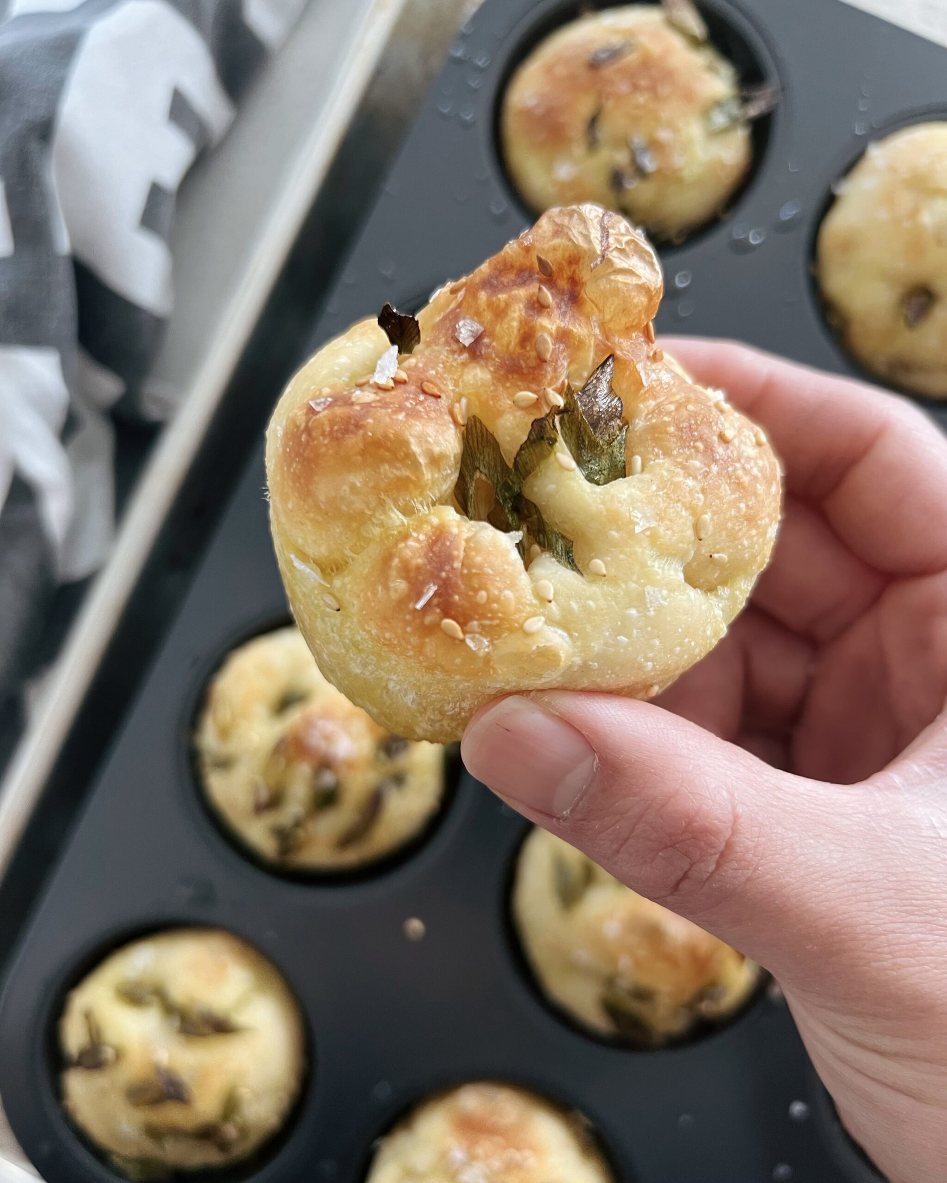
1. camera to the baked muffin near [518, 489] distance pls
0.193 metres
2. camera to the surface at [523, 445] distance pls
0.191 metres
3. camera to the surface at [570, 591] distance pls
0.189 metres
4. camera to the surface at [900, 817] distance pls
0.208 metres
